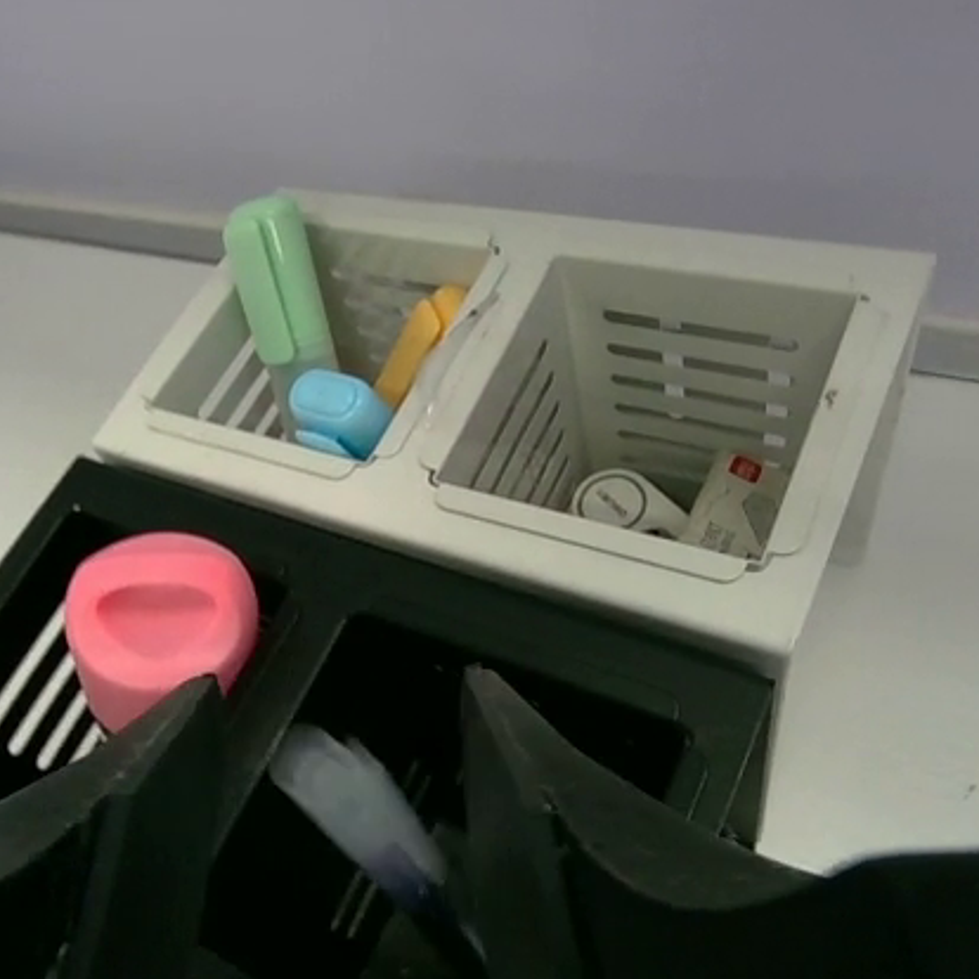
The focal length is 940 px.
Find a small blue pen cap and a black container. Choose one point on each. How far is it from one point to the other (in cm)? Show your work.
Small blue pen cap: pixel (339, 415), depth ≈ 22.2 cm
Black container: pixel (365, 656), depth ≈ 21.2 cm
Offset in the image plane ≈ 5.7 cm
Depth offset = 22.2 − 21.2 = 1.0 cm
Straight-line distance = √(offset in the image plane² + depth offset²) = √(5.7² + 1.0²) = 5.8 cm
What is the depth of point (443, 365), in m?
0.229
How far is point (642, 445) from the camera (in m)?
0.286
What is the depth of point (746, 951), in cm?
4.2
